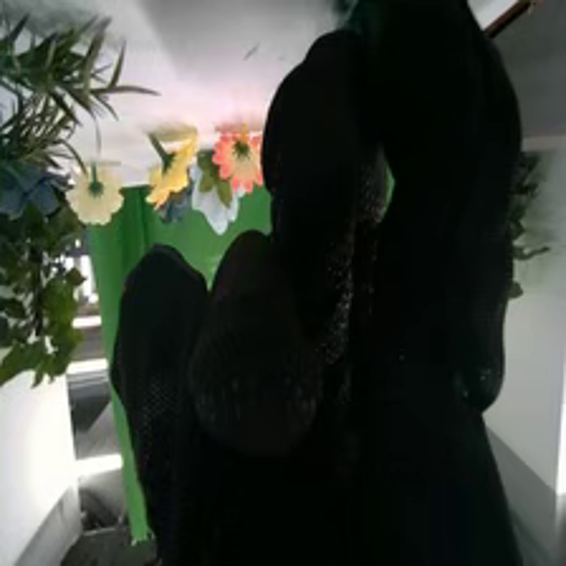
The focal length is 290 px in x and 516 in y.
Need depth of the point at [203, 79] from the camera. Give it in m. About 0.13 m
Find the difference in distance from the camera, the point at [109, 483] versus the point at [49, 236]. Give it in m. About 0.97 m
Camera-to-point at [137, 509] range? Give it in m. About 1.58 m
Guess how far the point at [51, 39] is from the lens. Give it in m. About 0.09 m
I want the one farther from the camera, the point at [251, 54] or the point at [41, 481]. The point at [41, 481]
